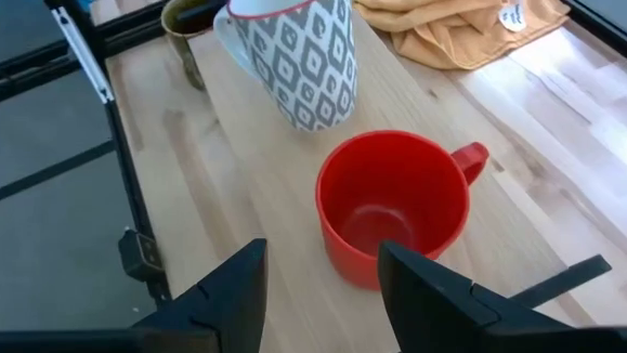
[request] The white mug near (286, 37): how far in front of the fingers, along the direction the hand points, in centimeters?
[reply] 16.6 centimeters
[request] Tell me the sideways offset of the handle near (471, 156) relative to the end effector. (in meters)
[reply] right: 0.098 meters
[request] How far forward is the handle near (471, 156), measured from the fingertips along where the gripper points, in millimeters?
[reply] 120 millimeters
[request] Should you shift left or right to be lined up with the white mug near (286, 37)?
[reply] left
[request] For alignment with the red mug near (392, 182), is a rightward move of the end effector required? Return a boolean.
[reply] true
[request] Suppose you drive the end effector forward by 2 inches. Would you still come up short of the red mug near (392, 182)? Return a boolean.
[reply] true
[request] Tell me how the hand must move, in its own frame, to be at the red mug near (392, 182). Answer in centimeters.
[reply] right: 5.7 centimeters, down: 2.6 centimeters, forward: 14.6 centimeters
